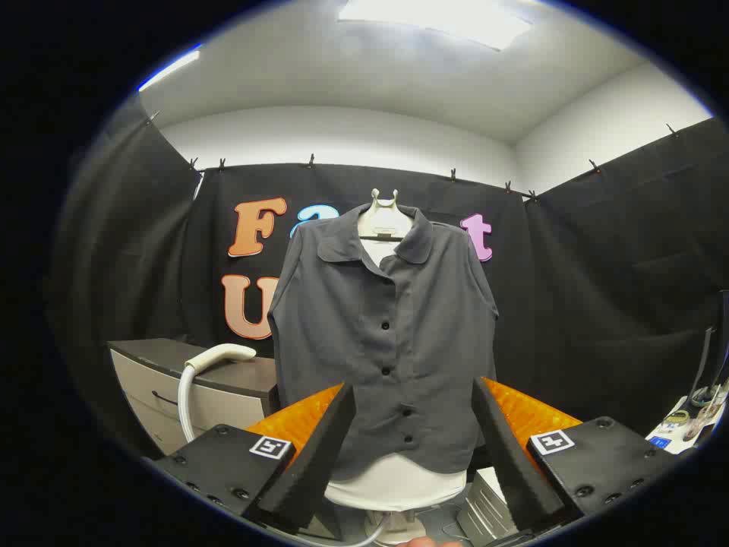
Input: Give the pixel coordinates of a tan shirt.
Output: I don't see a tan shirt.
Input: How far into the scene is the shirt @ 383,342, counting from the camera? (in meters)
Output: approx. 0.435 metres
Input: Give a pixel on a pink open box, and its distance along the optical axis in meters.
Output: There isn't a pink open box in this view.
